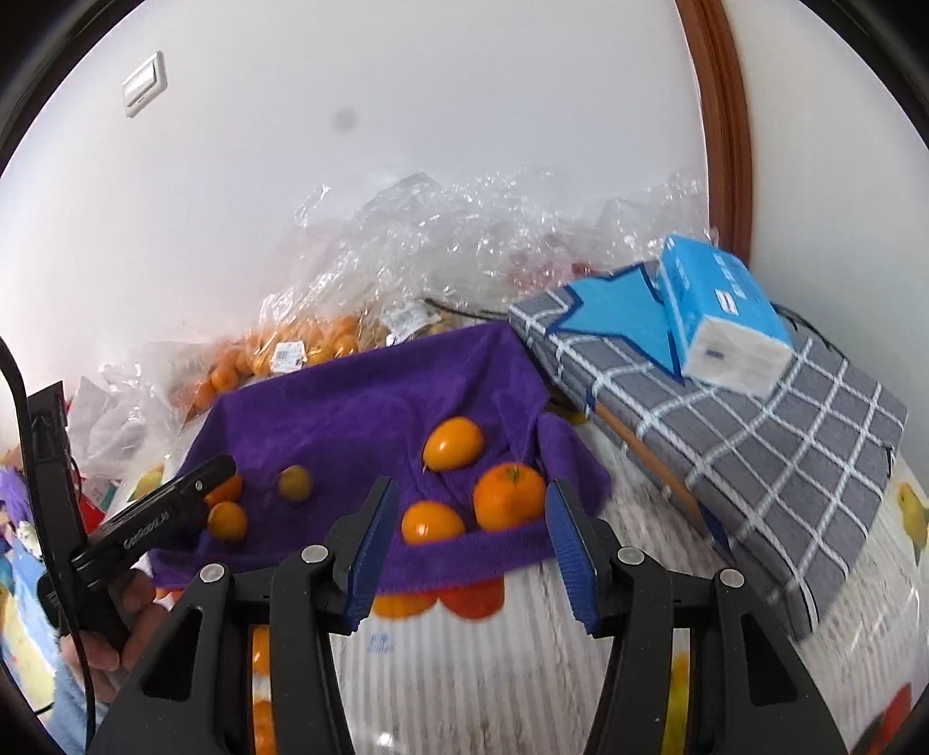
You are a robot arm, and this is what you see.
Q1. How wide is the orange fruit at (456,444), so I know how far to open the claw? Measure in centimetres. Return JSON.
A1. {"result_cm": 4.1}

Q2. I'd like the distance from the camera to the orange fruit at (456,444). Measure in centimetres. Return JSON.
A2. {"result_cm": 22.9}

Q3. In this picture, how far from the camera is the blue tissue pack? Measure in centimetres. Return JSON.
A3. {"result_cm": 19.3}

